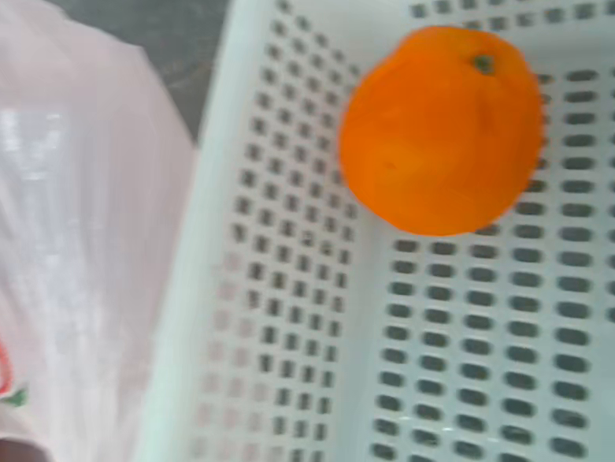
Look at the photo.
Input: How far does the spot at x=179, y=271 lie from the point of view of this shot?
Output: Approximately 189 mm.
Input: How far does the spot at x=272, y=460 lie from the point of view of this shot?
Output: Approximately 222 mm.
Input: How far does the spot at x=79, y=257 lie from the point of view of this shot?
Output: Approximately 201 mm.
